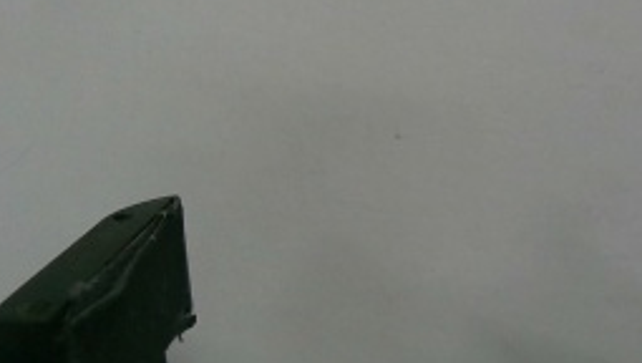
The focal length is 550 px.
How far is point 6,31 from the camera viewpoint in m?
0.180

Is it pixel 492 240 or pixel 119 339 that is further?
pixel 492 240

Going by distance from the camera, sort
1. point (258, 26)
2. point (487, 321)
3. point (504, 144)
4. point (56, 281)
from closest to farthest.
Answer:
point (56, 281) → point (487, 321) → point (504, 144) → point (258, 26)

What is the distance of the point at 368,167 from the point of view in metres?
0.147

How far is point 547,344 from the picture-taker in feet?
0.389

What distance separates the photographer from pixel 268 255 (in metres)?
0.133

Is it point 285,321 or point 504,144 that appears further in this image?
point 504,144

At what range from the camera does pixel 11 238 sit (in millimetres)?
138

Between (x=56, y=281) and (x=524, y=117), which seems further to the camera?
(x=524, y=117)

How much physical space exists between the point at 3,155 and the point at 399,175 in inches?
4.12

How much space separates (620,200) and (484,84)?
0.051 meters

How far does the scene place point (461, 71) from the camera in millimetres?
165

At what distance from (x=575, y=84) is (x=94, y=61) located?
14.5 cm

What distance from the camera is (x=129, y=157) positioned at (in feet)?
0.493

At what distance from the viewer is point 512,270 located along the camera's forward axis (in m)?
0.129

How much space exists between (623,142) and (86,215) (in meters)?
0.145

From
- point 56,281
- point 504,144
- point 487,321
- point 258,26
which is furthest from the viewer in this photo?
point 258,26

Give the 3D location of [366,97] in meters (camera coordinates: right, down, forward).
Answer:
(0.014, -0.025, 0.160)

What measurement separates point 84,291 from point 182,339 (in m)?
0.060

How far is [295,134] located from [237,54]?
1.44 inches

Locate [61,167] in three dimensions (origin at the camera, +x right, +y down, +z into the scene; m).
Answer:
(-0.067, -0.004, 0.149)

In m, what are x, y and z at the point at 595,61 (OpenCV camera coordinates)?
(0.087, -0.038, 0.166)

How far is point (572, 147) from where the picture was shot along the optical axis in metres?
0.148
